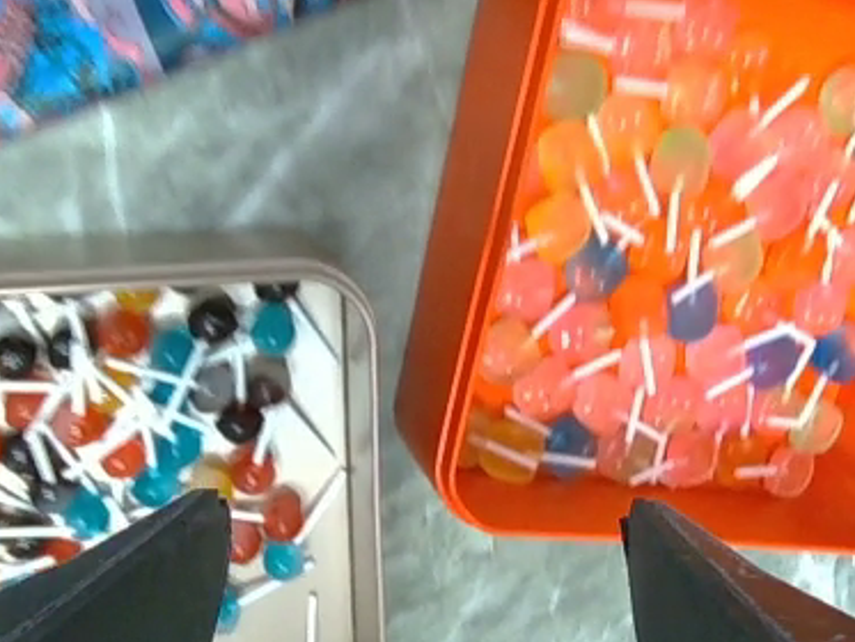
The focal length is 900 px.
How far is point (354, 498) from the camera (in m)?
0.30
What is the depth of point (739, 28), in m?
0.29
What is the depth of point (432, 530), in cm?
32.9
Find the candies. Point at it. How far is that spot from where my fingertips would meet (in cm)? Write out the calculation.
Where the fingertips would meet: at (426, 516), depth: about 14.9 cm
Candies: at (672, 312), depth: about 31.8 cm
Forward = object depth - fingertip depth = 31.8 - 14.9 = 16.9 cm
Right of the fingertips: about 8.1 cm
Down from the fingertips: about -5.2 cm
Straight-line distance = sqrt(forward^2 + right^2 + down^2) = sqrt(16.9^2 + 8.1^2 + (-5.2)^2) = 19.4 cm
